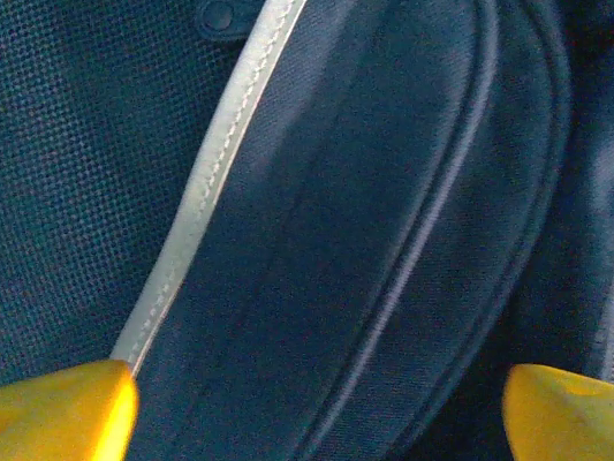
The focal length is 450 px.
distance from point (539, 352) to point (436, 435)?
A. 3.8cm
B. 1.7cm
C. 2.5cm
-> A
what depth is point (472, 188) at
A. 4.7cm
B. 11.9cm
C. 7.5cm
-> B
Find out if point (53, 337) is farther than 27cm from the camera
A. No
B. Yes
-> A
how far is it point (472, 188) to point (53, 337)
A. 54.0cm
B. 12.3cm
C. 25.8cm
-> B
